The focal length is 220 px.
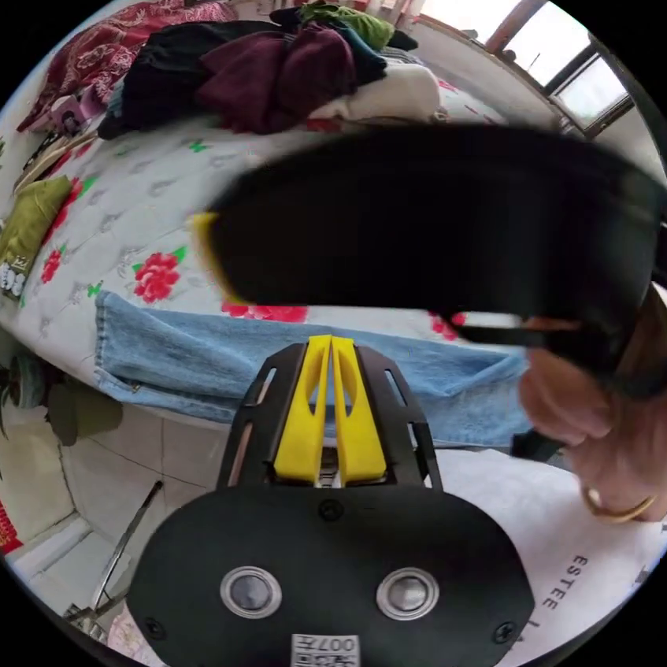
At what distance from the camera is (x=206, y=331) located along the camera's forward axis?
0.767ft

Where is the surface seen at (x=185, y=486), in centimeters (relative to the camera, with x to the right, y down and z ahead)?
(-75.9, 77.5, 80.9)

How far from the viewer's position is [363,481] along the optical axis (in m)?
0.059

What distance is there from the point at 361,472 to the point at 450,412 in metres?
0.265

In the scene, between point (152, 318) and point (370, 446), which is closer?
point (370, 446)

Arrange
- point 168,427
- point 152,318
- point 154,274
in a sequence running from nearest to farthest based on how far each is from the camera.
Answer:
point 152,318
point 154,274
point 168,427

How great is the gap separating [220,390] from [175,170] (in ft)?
1.289

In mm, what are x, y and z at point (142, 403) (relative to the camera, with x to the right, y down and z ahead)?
(-218, 79, 188)

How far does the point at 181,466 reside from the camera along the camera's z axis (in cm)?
82.6

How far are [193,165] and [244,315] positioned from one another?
0.311m

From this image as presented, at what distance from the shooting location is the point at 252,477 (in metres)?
0.056

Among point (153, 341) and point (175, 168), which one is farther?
point (175, 168)

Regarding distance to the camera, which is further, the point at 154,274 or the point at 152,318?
the point at 154,274

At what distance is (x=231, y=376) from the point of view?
20.9cm

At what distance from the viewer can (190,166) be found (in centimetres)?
27.6

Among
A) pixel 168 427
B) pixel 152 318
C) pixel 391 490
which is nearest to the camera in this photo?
pixel 391 490

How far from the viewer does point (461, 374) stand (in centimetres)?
27.5

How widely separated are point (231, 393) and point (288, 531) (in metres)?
0.197

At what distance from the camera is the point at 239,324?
0.796 ft

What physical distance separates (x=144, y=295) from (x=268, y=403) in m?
0.285

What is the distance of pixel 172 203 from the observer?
10.21 inches

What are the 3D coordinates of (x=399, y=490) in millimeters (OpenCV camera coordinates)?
(18, 42, 49)

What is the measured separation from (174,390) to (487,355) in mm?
420
